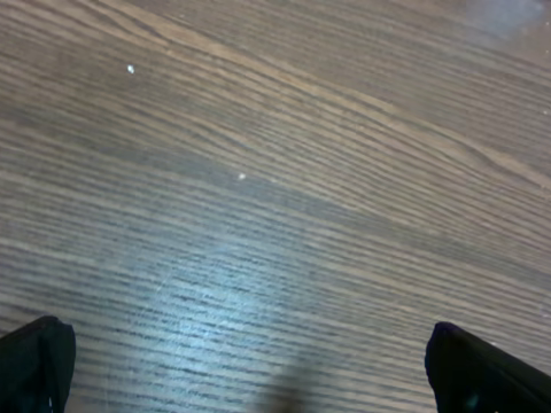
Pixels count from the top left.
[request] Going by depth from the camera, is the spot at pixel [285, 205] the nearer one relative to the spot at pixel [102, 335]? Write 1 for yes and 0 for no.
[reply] 0
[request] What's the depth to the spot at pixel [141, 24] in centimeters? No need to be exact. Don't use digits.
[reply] Seventeen centimetres
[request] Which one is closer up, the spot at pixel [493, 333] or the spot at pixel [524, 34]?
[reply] The spot at pixel [493, 333]
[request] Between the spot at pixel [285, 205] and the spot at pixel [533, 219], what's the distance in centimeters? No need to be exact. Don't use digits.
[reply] Sixteen centimetres
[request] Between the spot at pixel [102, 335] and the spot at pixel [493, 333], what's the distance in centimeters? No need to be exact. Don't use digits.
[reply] Seventeen centimetres
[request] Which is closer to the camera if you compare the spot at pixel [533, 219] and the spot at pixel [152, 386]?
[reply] The spot at pixel [152, 386]
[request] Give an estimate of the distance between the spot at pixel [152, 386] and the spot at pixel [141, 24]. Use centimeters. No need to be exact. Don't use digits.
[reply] Fifteen centimetres
